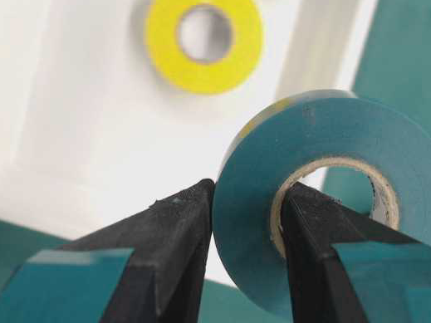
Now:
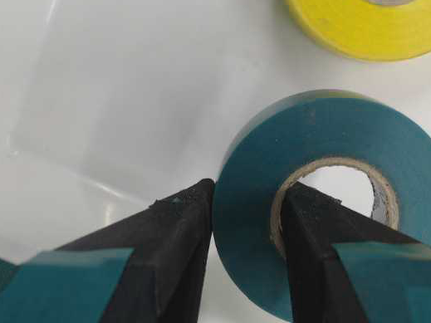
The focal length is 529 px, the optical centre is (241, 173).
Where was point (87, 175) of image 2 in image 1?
[59, 178]
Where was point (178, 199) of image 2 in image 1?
on the gripper
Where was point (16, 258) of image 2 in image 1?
[21, 223]
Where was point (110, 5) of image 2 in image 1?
[62, 79]
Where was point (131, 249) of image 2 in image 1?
on the gripper
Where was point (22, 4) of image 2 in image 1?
[13, 84]
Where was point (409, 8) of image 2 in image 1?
[221, 64]
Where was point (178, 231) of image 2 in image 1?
on the gripper
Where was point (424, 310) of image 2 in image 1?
on the gripper
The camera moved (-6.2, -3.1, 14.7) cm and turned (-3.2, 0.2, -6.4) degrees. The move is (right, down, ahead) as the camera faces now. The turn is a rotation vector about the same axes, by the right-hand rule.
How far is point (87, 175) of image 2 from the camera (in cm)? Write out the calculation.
In image 1: (59, 178)
Lens distortion: small
With the camera's turn undone = (59, 178) rotated by (3.2, -0.2, 6.4) degrees = (59, 128)
Shift in y = 128 − 175 = -47 px
Pixels from centre = 128 − 173 = -45 px
Depth = (focal length × move down − pixels from centre × move ahead) / shift = (529 × (-3.1) − (-45) × 14.7) / (-47) = (-1639.9 − (-661.5)) / (-47) = -978.4 / (-47) = 20.8 cm
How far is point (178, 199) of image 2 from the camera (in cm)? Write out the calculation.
In image 1: it moves with the camera, so can't triangulate
Estimated depth ≈ 13.7 cm
